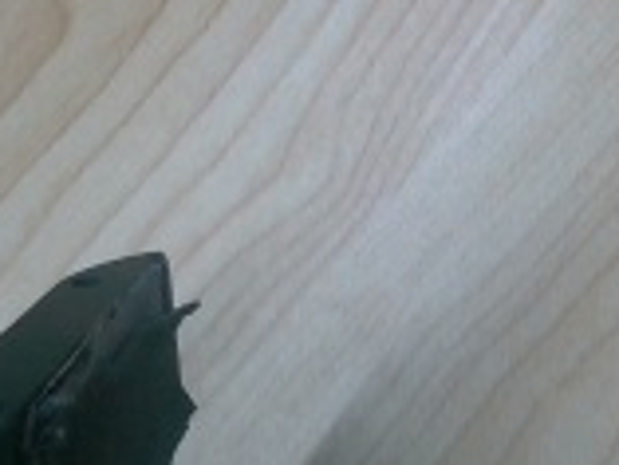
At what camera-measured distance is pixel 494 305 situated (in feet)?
0.413

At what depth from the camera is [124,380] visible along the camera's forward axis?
89 mm

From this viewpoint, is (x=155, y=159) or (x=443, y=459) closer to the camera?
(x=443, y=459)

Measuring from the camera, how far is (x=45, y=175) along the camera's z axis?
0.508 ft

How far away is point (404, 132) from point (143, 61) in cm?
5.1

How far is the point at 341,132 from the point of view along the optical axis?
0.479 ft

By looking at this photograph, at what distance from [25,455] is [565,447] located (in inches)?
2.90

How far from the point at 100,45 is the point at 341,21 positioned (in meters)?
0.045

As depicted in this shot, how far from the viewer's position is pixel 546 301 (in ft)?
0.408

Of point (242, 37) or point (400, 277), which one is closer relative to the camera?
point (400, 277)

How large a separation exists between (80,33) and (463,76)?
7.2 cm

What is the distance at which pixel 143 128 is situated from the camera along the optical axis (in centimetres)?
15.5

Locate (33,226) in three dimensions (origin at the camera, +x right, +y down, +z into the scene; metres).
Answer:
(-0.045, -0.001, 0.150)

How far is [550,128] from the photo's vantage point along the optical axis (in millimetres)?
138

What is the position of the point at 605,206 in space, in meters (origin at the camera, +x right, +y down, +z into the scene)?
(0.046, -0.004, 0.129)

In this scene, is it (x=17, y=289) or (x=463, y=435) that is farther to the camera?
(x=17, y=289)

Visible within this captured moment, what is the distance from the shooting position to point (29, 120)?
0.528 feet

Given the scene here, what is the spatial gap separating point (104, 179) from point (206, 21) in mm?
35

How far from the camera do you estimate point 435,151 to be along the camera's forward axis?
0.140 meters

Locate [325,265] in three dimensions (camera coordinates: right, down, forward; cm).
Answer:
(0.3, 0.5, 13.5)

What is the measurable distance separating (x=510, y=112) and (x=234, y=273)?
0.172 feet
